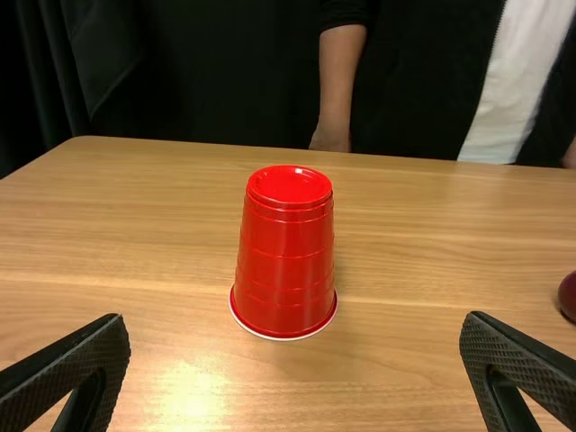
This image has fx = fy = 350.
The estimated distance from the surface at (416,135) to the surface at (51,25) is 0.670 meters.
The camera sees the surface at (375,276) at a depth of 0.344 meters.
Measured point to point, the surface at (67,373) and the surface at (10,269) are 0.340 meters apart.
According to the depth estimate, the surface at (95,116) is 0.676 meters from the camera.
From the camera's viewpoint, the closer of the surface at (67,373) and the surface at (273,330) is the surface at (67,373).
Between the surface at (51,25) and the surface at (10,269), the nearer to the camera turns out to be the surface at (10,269).
